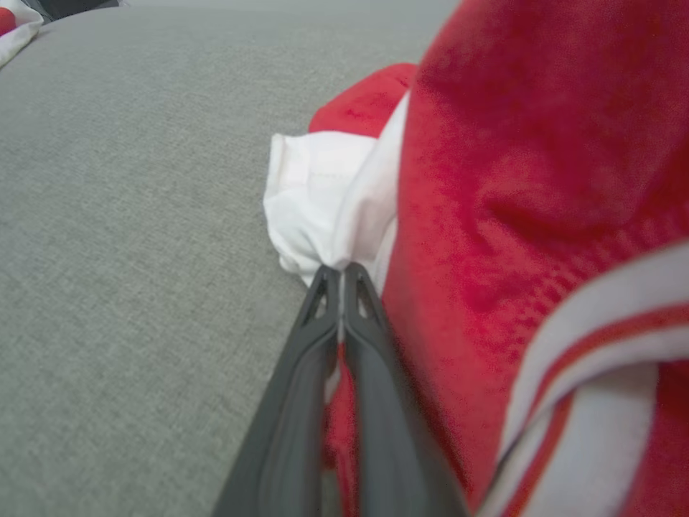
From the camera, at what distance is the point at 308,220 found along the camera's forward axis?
11.1 centimetres

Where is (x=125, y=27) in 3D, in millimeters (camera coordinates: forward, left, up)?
(322, 207, 218)

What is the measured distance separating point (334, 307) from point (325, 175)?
0.166 feet

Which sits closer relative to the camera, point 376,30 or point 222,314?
point 222,314

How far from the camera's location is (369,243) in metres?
0.10

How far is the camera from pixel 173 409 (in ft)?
0.33

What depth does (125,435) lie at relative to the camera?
0.10 meters

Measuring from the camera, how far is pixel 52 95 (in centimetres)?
22.9

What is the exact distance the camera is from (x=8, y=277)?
5.26 inches

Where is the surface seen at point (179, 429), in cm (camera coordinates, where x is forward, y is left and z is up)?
(9.6, 4.5, -4.7)

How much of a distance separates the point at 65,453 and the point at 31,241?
9.5cm

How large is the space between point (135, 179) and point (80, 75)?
16.3 centimetres

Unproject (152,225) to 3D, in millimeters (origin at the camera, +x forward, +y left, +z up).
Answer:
(143, 78, 13)

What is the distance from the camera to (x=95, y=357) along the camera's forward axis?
0.364 feet

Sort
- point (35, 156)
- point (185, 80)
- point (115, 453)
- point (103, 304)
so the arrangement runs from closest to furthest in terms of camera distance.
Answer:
point (115, 453)
point (103, 304)
point (35, 156)
point (185, 80)

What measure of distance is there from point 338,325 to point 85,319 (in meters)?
0.09

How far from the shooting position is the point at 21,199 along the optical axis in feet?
0.53

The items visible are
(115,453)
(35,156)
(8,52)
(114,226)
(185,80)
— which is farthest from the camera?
(8,52)

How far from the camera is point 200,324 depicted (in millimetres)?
114

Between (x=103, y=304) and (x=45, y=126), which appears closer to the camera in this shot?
(x=103, y=304)

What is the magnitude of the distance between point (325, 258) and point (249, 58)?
0.20m

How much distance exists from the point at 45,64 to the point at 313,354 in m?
0.35

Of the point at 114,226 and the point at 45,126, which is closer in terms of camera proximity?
the point at 114,226
